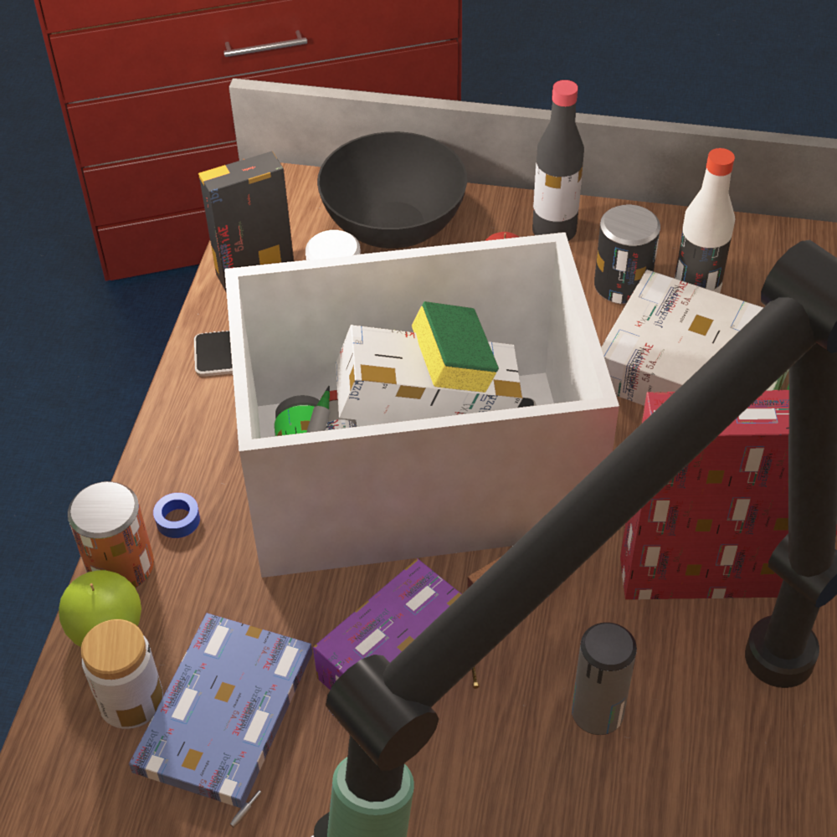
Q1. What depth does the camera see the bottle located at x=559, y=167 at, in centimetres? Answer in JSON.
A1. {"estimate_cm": 179}

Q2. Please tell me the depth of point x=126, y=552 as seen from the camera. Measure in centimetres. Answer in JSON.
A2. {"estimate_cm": 149}

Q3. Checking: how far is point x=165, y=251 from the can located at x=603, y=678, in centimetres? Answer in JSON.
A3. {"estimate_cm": 181}

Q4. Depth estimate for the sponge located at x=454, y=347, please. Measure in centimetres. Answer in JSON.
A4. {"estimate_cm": 149}

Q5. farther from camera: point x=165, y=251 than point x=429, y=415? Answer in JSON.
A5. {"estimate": true}

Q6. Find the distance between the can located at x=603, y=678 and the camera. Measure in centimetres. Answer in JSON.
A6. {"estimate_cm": 133}

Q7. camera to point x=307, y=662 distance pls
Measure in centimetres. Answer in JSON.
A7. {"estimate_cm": 148}

